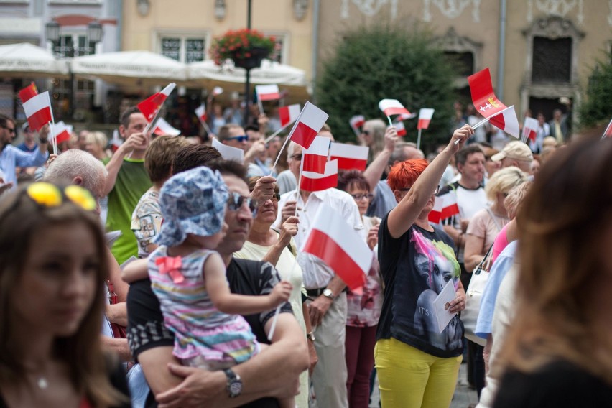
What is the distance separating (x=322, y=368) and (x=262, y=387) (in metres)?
2.92

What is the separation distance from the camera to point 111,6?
87.8 ft

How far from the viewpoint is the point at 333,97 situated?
75.0 ft

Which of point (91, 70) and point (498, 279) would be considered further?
point (91, 70)

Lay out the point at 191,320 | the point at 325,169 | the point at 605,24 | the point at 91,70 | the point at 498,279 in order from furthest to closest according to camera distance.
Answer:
1. the point at 605,24
2. the point at 91,70
3. the point at 325,169
4. the point at 498,279
5. the point at 191,320

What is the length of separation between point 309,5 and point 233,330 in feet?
81.5

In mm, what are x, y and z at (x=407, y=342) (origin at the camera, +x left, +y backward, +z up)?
(-523, -4695, -711)

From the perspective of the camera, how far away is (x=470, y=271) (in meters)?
6.96

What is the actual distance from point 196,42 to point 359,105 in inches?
286

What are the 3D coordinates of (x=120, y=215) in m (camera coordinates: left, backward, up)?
(1.25, -6.14, -0.08)

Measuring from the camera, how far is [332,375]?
5805mm

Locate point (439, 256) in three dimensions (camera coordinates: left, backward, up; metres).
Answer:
(-0.71, -4.83, -0.28)

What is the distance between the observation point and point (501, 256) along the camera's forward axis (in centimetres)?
405

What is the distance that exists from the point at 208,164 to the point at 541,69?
25283 mm

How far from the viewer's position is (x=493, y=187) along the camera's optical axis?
6.64 meters

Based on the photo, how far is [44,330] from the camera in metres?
2.18

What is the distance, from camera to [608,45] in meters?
26.4

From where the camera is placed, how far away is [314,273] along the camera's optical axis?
589cm

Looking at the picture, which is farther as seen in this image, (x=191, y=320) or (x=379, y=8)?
(x=379, y=8)

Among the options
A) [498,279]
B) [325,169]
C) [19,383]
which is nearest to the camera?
[19,383]

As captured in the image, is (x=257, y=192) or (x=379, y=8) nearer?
(x=257, y=192)

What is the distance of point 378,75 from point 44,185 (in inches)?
808

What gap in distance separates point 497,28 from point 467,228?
21179 mm
